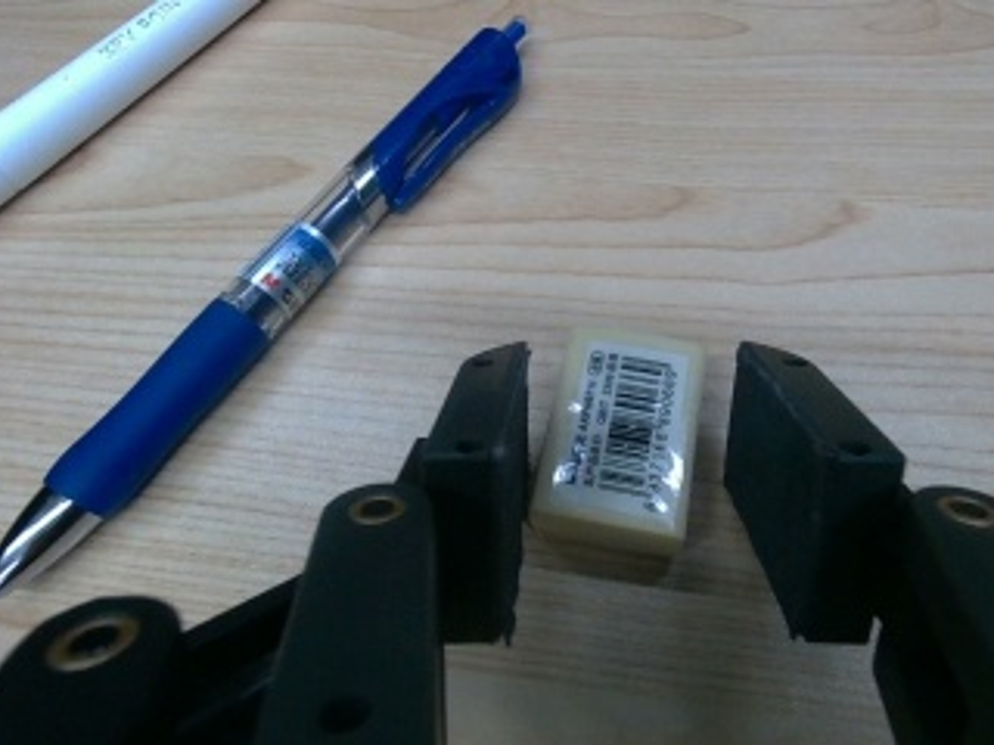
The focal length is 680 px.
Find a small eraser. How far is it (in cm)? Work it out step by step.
Position in the image: (616, 436)
Edge pixels: (605, 547), (635, 332)
Span in pixels = √((635 - 605)² + (547 - 332)²) = 217 px
Physical span ≈ 3.4 cm
Depth = focal length × physical span / span in pixels = 680 × 3.4 / 217 = 10.7 cm
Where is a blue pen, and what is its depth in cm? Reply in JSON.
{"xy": [281, 280], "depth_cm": 12.0}
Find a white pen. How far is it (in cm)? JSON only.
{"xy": [66, 116], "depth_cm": 14.5}
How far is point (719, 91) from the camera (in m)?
0.155
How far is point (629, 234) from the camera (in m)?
0.135
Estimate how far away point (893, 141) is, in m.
0.146
